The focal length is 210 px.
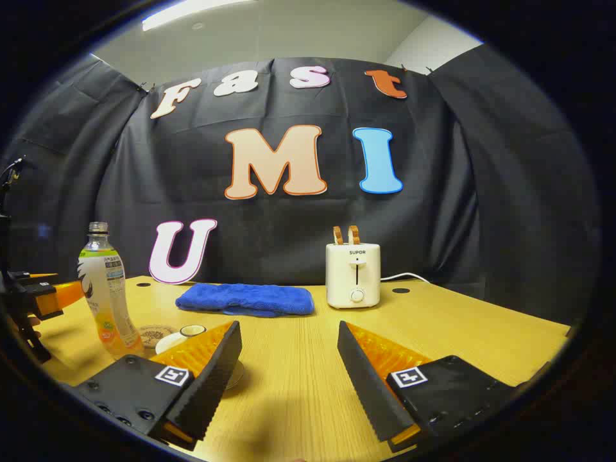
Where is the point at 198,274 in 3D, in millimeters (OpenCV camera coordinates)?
(-461, 210, 764)

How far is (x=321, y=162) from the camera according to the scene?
76.3 centimetres

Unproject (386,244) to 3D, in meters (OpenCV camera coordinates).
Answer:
(0.291, 0.054, 0.721)

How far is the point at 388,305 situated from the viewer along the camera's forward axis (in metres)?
0.47

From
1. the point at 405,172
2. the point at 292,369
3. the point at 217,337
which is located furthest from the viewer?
the point at 405,172

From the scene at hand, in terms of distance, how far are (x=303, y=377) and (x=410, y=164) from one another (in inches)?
33.36

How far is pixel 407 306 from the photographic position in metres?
0.44

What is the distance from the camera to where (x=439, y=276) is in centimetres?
67.3

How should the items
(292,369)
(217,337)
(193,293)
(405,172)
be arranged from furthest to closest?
(405,172)
(193,293)
(292,369)
(217,337)

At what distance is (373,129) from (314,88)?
1.271 ft

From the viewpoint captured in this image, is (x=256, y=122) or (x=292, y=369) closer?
(x=292, y=369)

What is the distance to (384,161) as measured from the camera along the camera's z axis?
0.73 m

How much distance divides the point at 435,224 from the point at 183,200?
3.460 feet

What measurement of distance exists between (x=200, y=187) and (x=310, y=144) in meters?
0.51

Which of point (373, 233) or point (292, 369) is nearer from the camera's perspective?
point (292, 369)

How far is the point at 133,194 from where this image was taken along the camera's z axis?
782mm

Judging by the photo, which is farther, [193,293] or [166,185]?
[166,185]

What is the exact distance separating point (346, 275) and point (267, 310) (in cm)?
20.0

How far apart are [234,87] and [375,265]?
117.0 centimetres

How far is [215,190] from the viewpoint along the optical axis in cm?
77.6

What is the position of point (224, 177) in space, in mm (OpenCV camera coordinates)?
(-340, -254, 775)

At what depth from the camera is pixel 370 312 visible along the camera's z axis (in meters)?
0.42

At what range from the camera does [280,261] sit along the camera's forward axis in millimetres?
770
